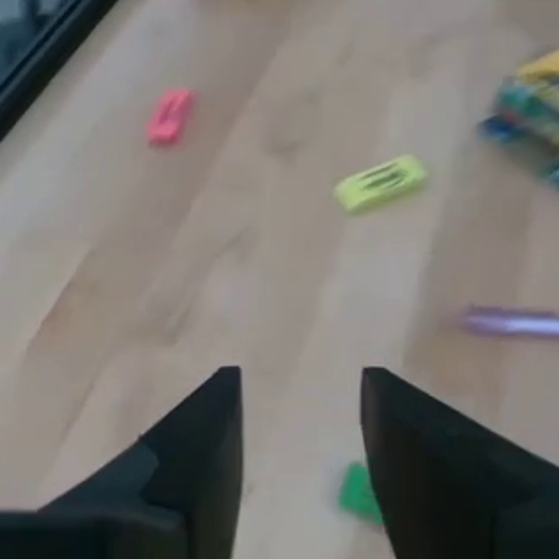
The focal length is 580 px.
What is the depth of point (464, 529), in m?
0.066
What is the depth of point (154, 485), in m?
0.064
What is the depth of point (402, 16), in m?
0.423
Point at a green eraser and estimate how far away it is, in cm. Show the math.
Pixel: (358, 490)
Endpoints: (347, 467), (363, 518)
Size in the image = √((363 − 347)² + (518 − 467)²) = 53 px
True size ≈ 2.1 cm
Distance = focal length × true size / size in the image = 580 × 2.1 / 53 = 23.0 cm
